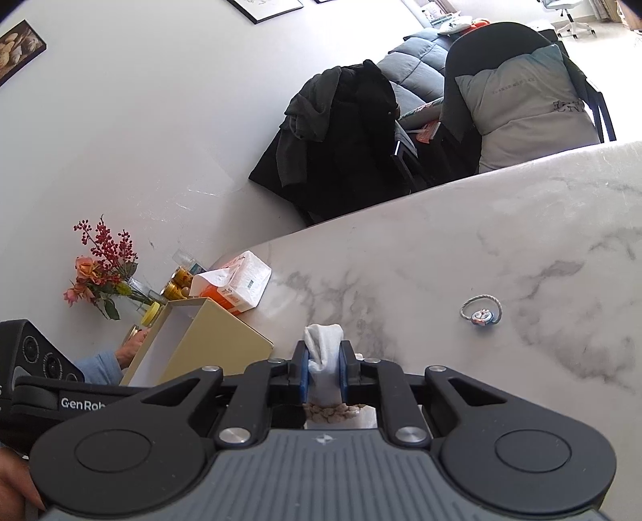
closer to camera: the spot at pixel (244, 201) or the spot at pixel (470, 390)? -> The spot at pixel (470, 390), by the look of it.
Estimate depth: the spot at pixel (569, 184). [inches] -> About 8.5 inches from the camera.
how far away is the spot at pixel (200, 294) from the camera in this shot
[inches] -> Maybe 20.7 inches.
Can you tell how far the spot at pixel (303, 290) is from the camera? [inches] -> 17.9 inches.
How far does the spot at pixel (470, 390) sit from the spot at pixel (200, 294)? [inches] -> Roughly 20.7 inches.
Depth of the spot at pixel (423, 244) from the viewer? [inches] -> It's about 13.0 inches away.
I want to know how far the spot at pixel (430, 329) is from the camera. [inches] -> Estimated at 9.9 inches.
